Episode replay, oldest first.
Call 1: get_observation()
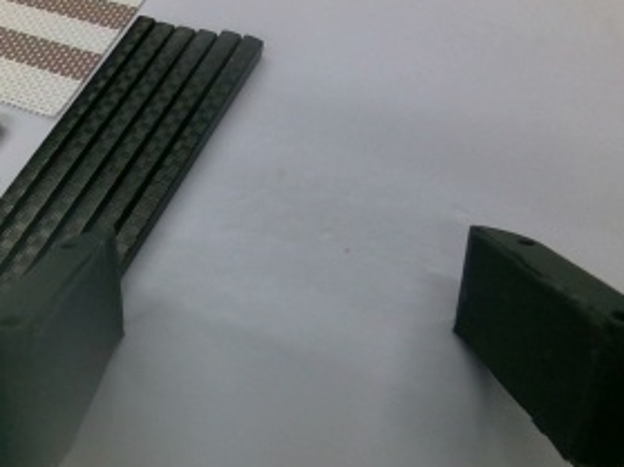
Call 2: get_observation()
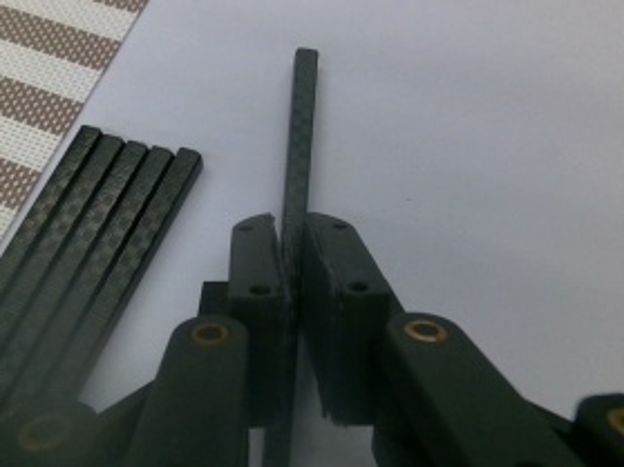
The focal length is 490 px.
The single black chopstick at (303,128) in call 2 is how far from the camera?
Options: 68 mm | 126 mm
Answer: 126 mm
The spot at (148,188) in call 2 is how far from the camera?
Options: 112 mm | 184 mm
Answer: 112 mm
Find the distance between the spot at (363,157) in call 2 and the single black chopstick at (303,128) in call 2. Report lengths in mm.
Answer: 17 mm
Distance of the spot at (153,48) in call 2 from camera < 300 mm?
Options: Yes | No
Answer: Yes
